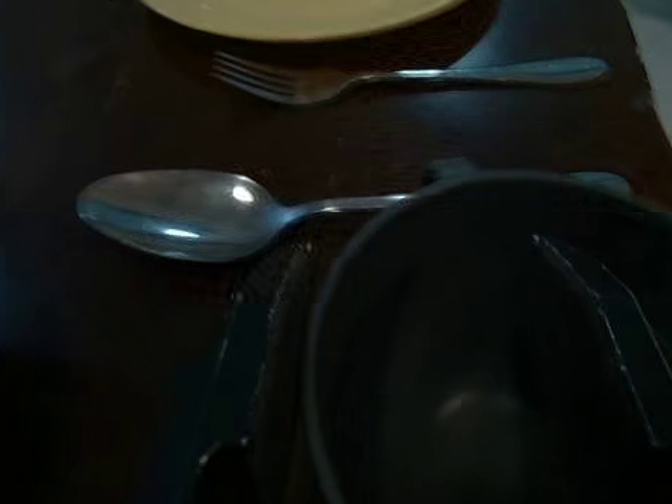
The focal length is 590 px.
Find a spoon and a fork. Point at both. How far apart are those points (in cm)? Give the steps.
Spoon: at (140, 202), depth ~ 19.5 cm
Fork: at (276, 83), depth ~ 25.6 cm
Offset in the image plane ~ 6.2 cm
Depth offset = 25.6 - 19.5 = 6.1 cm
Distance = sqrt(offset in the image plane**2 + depth offset**2) = sqrt(6.2**2 + 6.1**2) = 8.7 cm
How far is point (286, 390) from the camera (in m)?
0.079
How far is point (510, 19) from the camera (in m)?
0.285
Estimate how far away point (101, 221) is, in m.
0.192
